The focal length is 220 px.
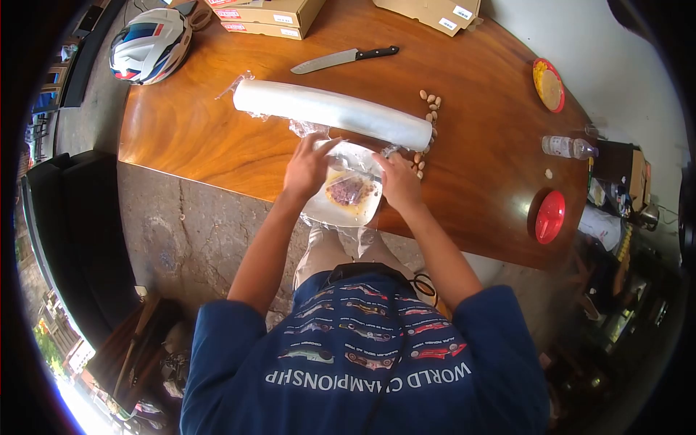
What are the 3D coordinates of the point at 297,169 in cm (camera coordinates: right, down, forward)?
(-12.2, -9.8, 43.5)

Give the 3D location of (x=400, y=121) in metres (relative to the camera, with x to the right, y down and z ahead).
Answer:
(0.104, -0.237, 0.503)

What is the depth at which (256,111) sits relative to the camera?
48.3 cm

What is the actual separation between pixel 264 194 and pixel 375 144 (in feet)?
1.127

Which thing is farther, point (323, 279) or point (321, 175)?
point (323, 279)

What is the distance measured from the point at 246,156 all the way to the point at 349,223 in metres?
0.360

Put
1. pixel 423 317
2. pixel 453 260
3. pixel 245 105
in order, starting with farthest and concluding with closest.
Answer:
pixel 245 105 > pixel 453 260 > pixel 423 317

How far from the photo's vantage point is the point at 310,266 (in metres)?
0.654

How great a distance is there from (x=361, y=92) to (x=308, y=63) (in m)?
0.178

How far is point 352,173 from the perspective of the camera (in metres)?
0.602

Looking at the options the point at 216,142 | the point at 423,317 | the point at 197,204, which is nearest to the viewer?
the point at 423,317

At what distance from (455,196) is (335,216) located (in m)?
0.385

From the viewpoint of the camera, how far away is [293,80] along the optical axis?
0.519 meters

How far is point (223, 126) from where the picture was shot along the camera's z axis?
1.746ft

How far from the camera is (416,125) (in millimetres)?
512

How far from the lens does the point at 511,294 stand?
33.2cm

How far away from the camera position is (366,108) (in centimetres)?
49.1

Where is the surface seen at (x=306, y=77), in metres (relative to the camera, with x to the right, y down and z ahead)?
(-0.144, -0.395, 0.524)

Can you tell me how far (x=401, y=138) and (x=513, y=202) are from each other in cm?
55.4

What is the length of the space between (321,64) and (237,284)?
587 millimetres

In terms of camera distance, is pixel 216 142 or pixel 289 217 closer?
pixel 289 217

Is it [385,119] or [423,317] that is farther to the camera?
[385,119]

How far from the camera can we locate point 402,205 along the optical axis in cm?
47.7
